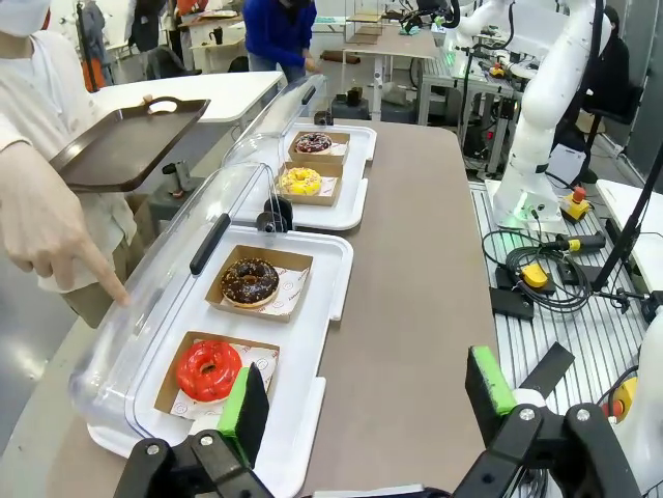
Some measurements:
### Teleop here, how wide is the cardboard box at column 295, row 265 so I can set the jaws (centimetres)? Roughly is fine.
14cm or so.

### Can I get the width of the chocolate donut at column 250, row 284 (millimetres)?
Somewhere near 91mm.

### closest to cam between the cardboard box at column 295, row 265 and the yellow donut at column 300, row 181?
The cardboard box sits closer.

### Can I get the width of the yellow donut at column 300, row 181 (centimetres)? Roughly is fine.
My estimate is 9cm.

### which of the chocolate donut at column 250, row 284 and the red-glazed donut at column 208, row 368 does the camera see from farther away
the chocolate donut

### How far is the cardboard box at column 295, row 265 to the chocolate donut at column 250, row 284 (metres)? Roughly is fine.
Around 0.09m, point to point.

